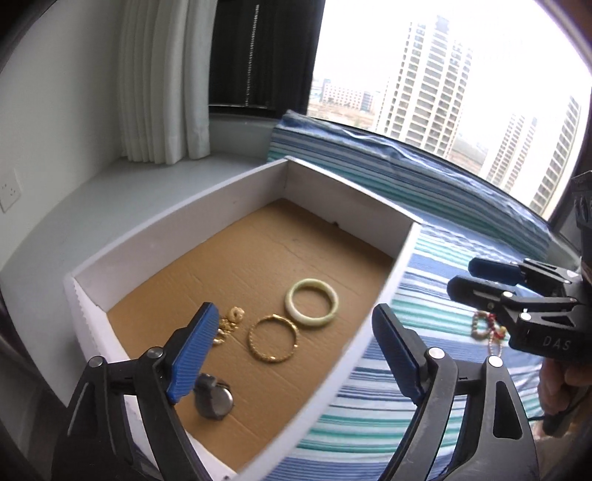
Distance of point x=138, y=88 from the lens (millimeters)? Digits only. 443
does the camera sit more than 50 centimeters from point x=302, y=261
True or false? False.
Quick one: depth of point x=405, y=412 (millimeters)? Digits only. 215
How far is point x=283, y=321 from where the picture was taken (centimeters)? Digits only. 30.1
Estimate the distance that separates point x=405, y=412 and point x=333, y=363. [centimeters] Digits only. 12.8
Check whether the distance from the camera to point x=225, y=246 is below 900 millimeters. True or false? True.
